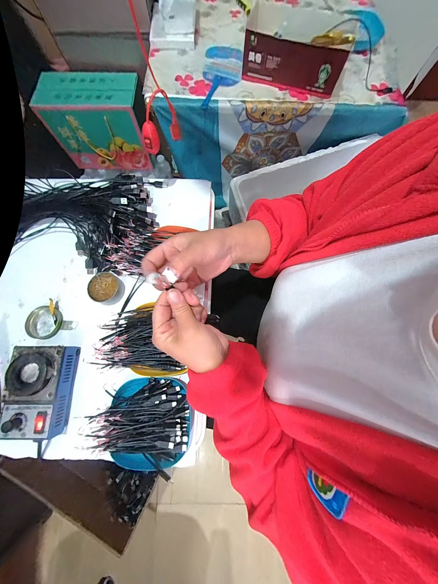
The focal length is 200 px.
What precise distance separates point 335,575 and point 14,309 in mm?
617

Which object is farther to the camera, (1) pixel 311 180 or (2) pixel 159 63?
(1) pixel 311 180

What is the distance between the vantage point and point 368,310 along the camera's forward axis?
0.190 metres

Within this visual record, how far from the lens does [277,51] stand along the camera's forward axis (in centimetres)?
48.9

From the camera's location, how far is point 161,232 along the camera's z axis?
16.99 inches

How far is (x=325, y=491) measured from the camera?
179 mm

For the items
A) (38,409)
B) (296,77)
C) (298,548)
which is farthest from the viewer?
(296,77)

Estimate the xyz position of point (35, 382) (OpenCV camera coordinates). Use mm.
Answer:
(-311, 154, 340)

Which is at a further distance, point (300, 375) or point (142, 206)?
point (142, 206)

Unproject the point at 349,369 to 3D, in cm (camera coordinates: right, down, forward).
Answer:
(12.2, 7.2, 18.7)

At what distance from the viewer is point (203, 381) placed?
9.10 inches

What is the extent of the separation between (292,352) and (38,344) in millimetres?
480

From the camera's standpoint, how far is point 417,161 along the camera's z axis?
181 mm

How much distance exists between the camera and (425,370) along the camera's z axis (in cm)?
14.2

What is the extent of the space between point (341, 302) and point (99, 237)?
460 mm

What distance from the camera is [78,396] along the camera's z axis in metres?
0.356

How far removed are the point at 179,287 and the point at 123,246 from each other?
0.766 feet

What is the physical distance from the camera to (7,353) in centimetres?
40.3

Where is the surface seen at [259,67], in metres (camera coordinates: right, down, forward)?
(0.108, -0.591, 0.528)

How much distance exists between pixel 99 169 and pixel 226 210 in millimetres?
558

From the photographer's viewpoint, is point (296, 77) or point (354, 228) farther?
point (296, 77)

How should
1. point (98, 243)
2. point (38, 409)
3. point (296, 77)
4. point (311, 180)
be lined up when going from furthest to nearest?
point (311, 180)
point (296, 77)
point (98, 243)
point (38, 409)

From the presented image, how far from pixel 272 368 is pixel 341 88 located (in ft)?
2.598
